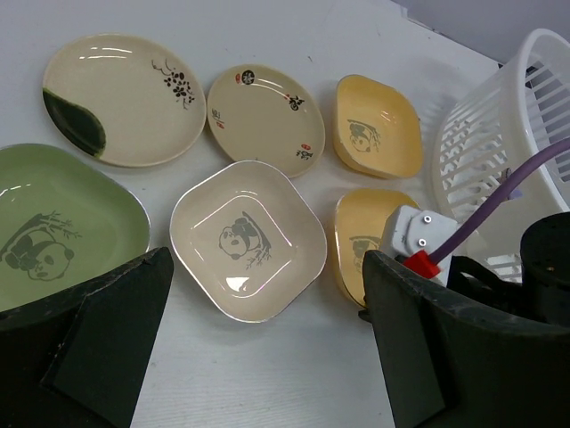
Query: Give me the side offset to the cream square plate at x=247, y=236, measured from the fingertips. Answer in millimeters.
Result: Close to 29 mm left.
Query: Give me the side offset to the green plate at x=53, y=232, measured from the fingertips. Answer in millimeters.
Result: Close to 188 mm left.
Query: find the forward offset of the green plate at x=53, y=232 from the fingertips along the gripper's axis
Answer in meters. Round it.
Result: About 0.10 m.
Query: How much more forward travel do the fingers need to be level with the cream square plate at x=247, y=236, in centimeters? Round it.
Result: I'd say 14 cm.
